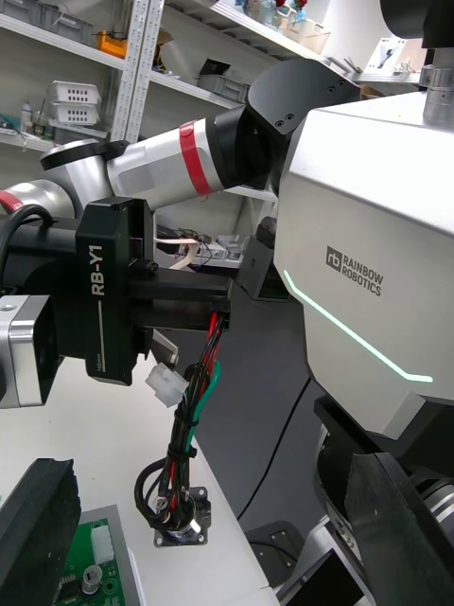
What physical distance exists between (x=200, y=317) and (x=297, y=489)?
175.0cm

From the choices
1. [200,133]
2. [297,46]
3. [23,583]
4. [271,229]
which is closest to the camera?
[23,583]

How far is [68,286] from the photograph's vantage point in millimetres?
207

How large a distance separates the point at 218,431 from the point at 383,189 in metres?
1.832

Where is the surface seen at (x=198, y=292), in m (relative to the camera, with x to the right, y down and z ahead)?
(-0.015, -0.005, 0.219)

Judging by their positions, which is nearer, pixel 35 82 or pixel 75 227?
pixel 75 227

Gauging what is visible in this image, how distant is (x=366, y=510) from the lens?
0.102 m

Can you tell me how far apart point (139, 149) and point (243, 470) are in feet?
5.267

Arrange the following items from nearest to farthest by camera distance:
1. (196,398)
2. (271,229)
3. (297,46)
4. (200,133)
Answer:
(196,398) < (200,133) < (297,46) < (271,229)

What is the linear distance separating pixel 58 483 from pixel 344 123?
0.983 ft

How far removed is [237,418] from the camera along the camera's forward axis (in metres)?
2.038

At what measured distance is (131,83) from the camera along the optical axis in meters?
2.508

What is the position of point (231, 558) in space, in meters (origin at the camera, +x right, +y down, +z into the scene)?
(0.010, 0.329, 0.470)

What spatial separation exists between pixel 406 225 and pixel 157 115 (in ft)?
10.162

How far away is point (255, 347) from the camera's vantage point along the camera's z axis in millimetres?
2803

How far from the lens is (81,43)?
2.279m

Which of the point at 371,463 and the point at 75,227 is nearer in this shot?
the point at 371,463

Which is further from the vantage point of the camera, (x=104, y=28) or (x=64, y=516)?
(x=104, y=28)

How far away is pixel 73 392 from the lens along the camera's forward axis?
0.660 meters

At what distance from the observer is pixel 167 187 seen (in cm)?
47.6

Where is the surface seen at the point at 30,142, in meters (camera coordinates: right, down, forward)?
(-1.229, -1.013, 2.341)

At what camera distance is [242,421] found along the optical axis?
201.8 cm

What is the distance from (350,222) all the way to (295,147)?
10.0 centimetres
